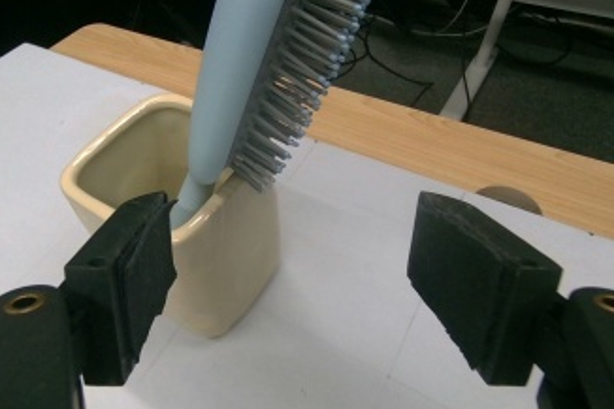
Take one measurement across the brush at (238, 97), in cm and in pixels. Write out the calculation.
True size ≈ 4.4 cm
Opposite edges: (196, 87), (311, 116)
Size in the image = √((311 − 196)² + (116 − 87)²) = 119 px
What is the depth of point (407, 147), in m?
0.35
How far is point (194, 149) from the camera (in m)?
0.16
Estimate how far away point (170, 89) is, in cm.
44.1
